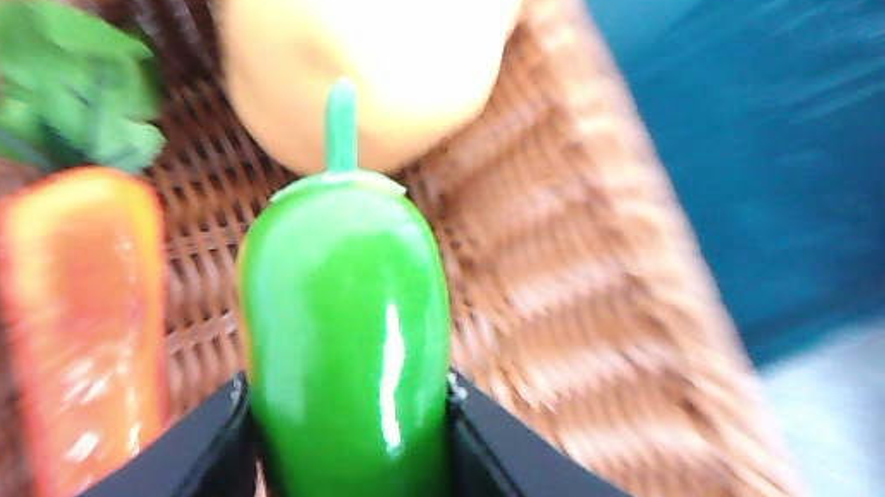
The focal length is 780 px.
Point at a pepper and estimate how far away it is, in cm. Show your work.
Location: (351, 392)
Endpoints: (250, 373), (449, 364)
Apparent size = √((449 - 250)² + (373 - 364)²) = 199 px
Actual size ≈ 2.7 cm
Depth = focal length × actual size / apparent size = 780 × 2.7 / 199 = 10.6 cm
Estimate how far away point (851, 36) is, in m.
0.25
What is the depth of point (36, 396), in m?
0.18
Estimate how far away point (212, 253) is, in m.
0.23
